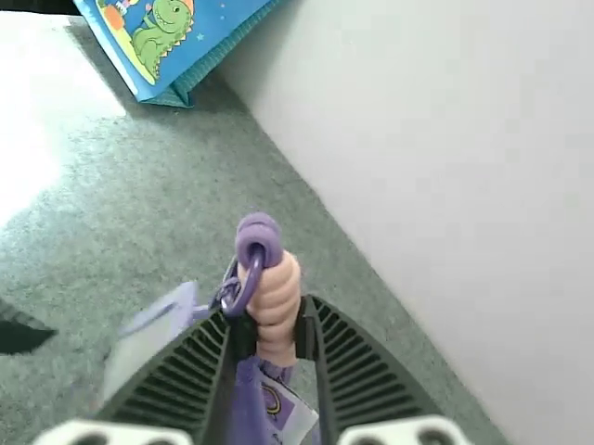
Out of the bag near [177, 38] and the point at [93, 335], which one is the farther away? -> bag near [177, 38]
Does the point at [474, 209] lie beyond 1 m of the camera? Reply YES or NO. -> NO
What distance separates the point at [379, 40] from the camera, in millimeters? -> 464
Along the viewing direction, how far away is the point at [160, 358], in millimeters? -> 93
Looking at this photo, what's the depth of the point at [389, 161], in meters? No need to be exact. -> 0.49
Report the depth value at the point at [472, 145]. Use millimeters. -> 426
